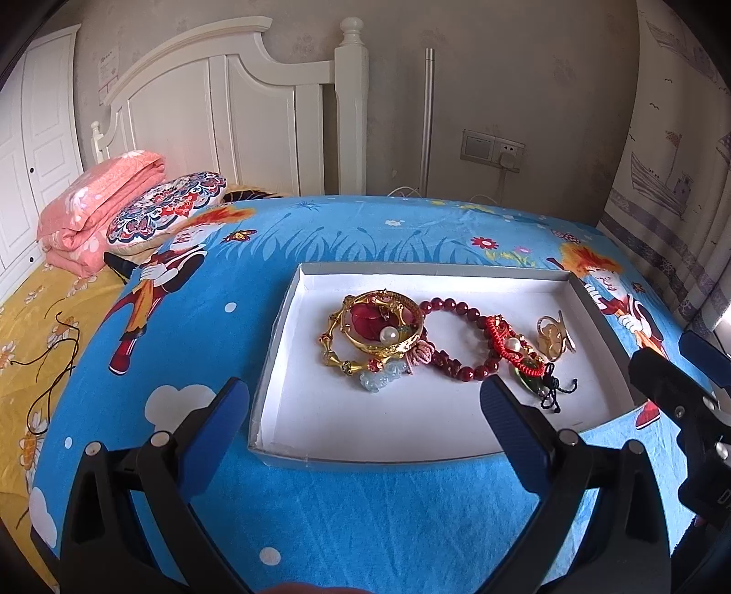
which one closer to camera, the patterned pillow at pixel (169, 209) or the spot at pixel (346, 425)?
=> the spot at pixel (346, 425)
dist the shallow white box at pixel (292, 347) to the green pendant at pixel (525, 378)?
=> roughly 18.4 cm
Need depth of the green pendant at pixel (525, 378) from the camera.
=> roughly 18.6 cm
